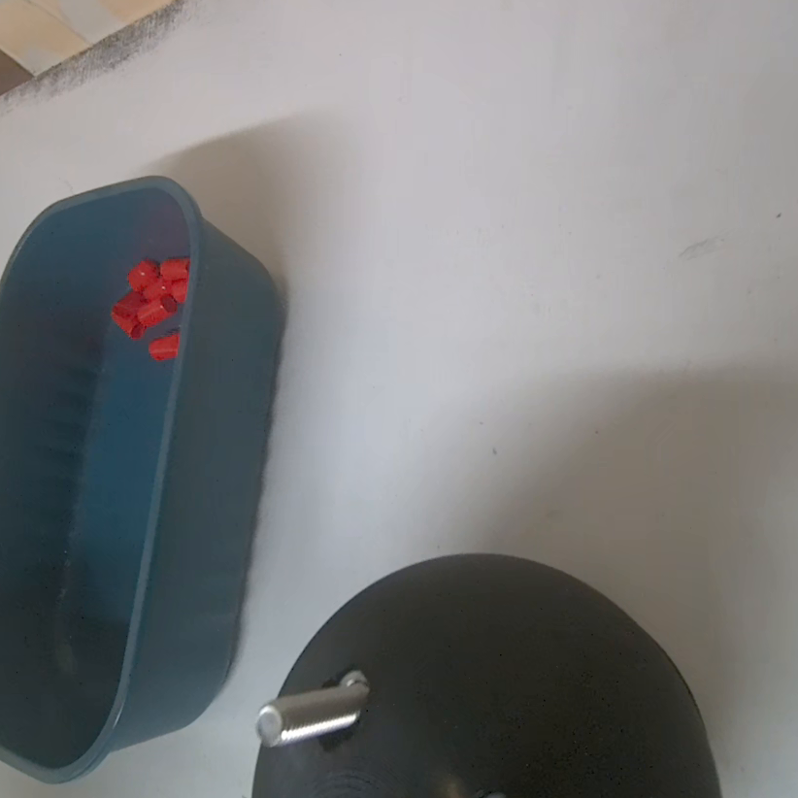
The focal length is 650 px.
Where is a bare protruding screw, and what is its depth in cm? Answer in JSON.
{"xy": [315, 714], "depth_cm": 13.2}
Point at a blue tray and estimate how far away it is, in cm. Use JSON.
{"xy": [116, 447], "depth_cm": 38.8}
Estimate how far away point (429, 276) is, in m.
0.291
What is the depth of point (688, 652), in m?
0.212
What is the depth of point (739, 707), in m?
0.202
